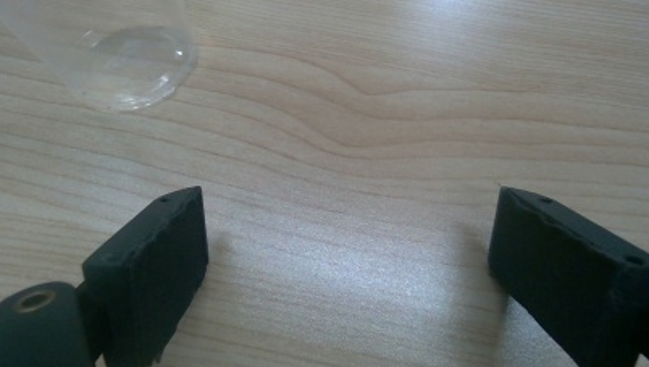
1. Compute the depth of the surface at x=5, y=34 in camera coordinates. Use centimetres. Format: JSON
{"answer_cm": 15}
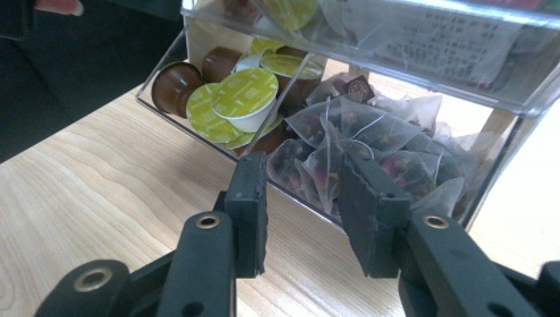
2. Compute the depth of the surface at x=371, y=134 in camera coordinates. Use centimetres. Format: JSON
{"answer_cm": 19}
